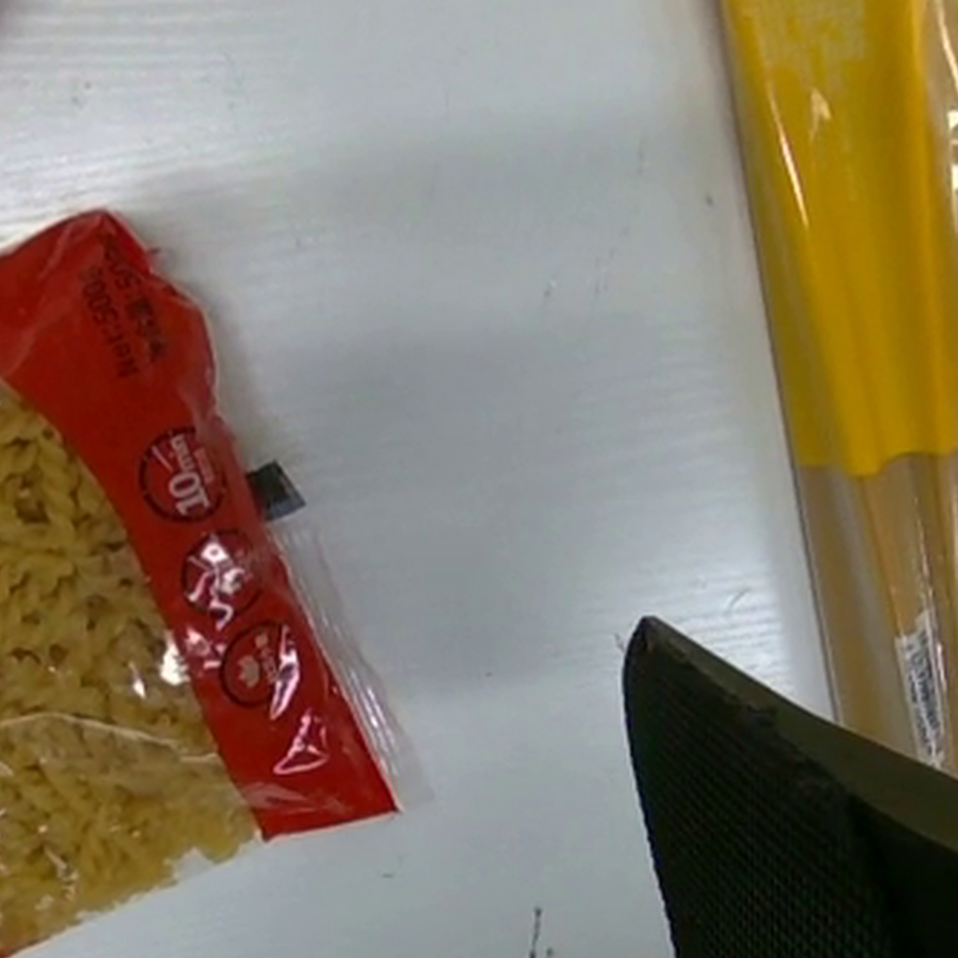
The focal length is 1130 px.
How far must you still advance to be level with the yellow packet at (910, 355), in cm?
The axial distance from the jaws to the yellow packet at (910, 355) is 13.5 cm.
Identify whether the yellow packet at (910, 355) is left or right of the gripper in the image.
In this image, the yellow packet at (910, 355) sits on the gripper's right.
